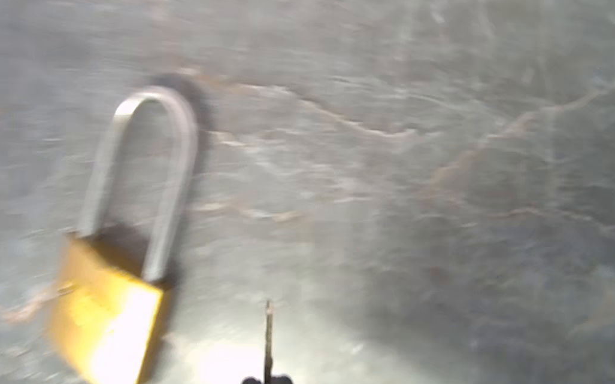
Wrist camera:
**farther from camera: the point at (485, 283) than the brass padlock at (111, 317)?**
No

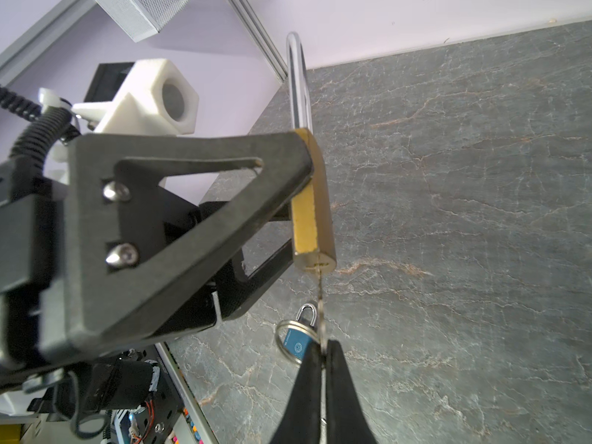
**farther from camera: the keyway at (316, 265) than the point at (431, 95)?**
No

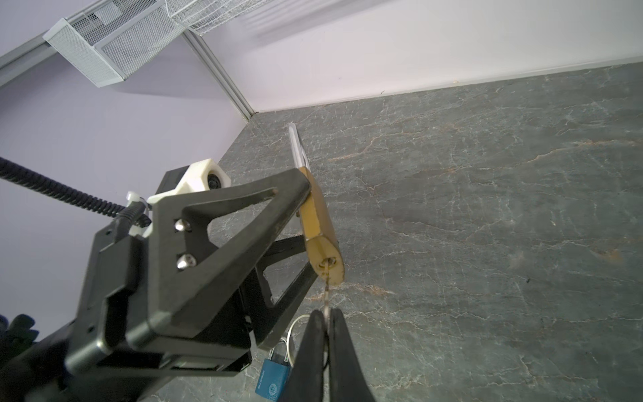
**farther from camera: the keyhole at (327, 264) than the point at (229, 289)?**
Yes

